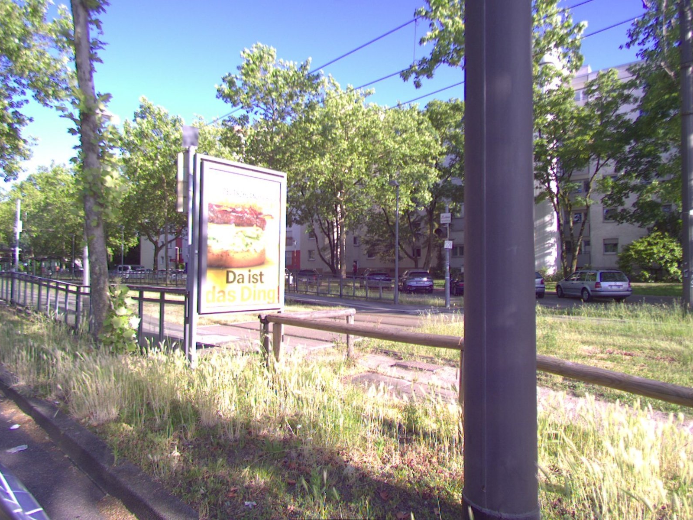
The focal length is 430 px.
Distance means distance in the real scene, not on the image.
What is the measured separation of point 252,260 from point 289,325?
5.02 meters

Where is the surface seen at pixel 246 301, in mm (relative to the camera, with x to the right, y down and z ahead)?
(-1343, 539, 5784)

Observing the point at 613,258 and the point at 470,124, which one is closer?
the point at 470,124

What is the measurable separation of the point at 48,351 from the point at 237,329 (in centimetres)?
370

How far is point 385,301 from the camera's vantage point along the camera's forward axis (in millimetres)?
17283

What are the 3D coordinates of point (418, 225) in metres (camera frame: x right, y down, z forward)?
(8.26, -3.89, 49.90)

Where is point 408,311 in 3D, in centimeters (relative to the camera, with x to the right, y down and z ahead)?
(205, 166, 1436)

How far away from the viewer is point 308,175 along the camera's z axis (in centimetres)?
3051

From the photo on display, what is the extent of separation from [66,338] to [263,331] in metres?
3.75

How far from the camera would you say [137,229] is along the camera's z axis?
56.7 meters

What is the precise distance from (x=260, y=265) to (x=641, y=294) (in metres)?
24.1

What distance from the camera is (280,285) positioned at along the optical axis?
6.16 m

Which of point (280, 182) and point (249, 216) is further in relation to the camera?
point (280, 182)

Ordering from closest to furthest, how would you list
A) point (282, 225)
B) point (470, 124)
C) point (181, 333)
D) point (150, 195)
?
point (470, 124)
point (282, 225)
point (181, 333)
point (150, 195)

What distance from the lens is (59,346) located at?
7.31 metres

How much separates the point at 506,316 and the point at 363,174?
19794mm

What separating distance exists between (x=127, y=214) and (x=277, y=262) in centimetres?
4223

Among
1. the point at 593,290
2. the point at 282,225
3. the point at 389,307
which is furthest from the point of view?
the point at 593,290

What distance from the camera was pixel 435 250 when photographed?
4499cm

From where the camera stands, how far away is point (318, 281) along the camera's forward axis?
19471 mm

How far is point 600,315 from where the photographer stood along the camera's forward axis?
12.3 m

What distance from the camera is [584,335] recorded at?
8.98m
